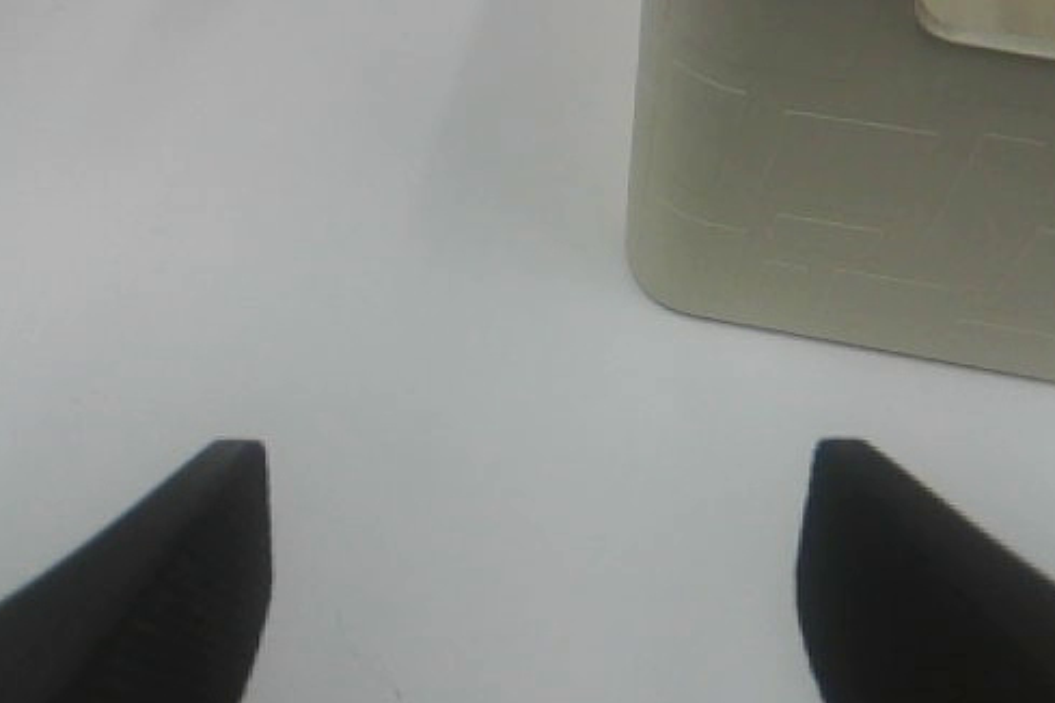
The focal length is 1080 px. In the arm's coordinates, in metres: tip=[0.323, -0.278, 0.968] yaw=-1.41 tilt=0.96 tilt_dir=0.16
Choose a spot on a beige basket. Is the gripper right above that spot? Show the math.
Beige basket: pixel (879, 167)
Going straight down, the gripper lands: below the image
Offset right in the image ≈ 0.106 m
Offset up in the image ≈ 0.153 m
Image right, in the arm's axes = (cos(yaw), sin(yaw)) = (cos(-1.41), sin(-1.41)) = (0.160, -0.987)
Image up, in the arm's axes = (-sin(yaw), cos(yaw)) = (0.987, 0.160)
Move = offset right × image right + offset up × image up = 0.106 × (0.160, -0.987) + 0.153 × (0.987, 0.160) = (0.168, -0.080) m
Target = tip + move = (0.323, -0.278) + (0.168, -0.080) = (0.491, -0.358) m
Distance to move = √(0.168² + (-0.080)²) = 0.186 m
Lined up (within 0.02 m)? 0.186 ≥ 0.02, so no
